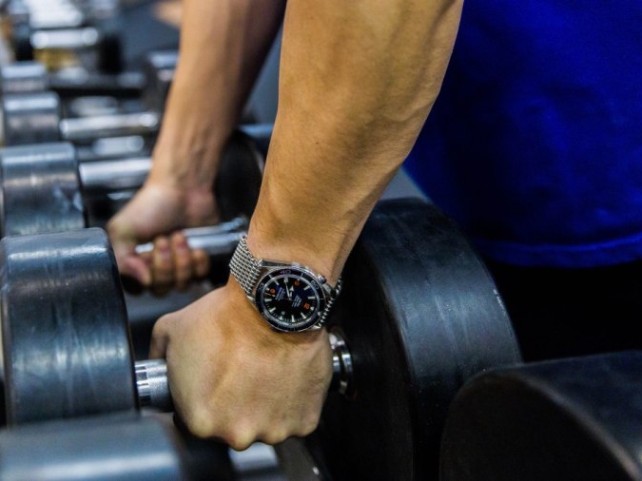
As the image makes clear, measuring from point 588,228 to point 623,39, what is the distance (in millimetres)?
161

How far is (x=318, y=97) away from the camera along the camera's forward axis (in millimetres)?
530

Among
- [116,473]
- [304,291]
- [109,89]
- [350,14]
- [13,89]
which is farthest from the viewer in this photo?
[109,89]

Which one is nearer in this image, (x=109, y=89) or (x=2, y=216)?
(x=2, y=216)

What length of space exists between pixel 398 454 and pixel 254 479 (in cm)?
46

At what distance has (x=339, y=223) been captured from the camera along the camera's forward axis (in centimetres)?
59

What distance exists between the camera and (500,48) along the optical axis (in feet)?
2.27

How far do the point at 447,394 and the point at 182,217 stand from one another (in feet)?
1.72

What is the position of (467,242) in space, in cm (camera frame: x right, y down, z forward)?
(12, 0, 66)

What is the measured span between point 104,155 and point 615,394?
116 centimetres

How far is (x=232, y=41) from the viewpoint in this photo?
977 millimetres

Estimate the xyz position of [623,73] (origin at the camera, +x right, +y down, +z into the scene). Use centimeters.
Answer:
(24, -13, 64)

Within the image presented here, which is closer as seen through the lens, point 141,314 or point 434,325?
point 434,325

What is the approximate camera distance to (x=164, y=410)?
66 cm

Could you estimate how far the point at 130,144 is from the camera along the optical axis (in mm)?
2241

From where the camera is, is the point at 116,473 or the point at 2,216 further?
the point at 2,216

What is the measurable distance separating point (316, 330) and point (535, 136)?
25 cm

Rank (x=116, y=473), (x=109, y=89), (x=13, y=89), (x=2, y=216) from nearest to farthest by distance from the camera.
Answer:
(x=116, y=473) < (x=2, y=216) < (x=13, y=89) < (x=109, y=89)

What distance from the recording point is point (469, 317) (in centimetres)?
62

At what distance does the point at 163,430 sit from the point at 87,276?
0.17 metres

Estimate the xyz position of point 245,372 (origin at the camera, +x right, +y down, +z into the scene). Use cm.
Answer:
(-6, 10, 63)

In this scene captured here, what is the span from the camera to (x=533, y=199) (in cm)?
73

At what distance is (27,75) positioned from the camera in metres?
1.35
